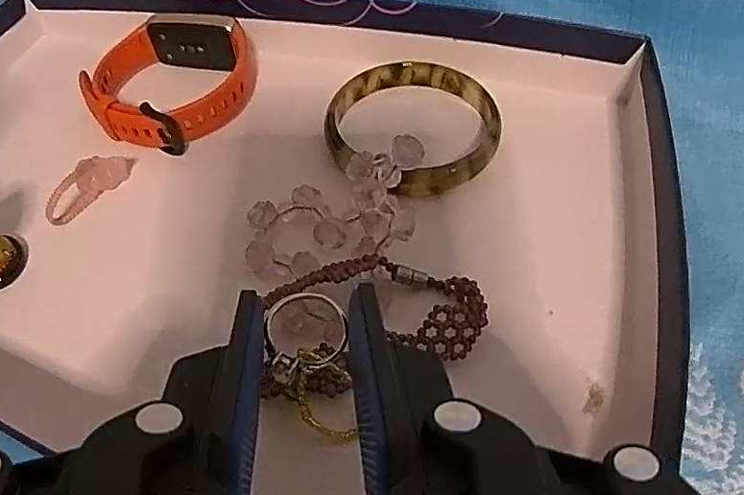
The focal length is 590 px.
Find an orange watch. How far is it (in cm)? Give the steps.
Pixel: (210, 42)
Endpoints: (103, 128), (244, 33)
Size in the image = √((244 − 103)² + (128 − 33)²) = 170 px
Real size ≈ 6.6 cm
Depth = focal length × real size ÷ size in the image = 590 × 6.6 ÷ 170 = 22.9 cm
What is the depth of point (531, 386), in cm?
13.8
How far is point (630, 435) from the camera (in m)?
0.116
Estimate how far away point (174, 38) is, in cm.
24.1
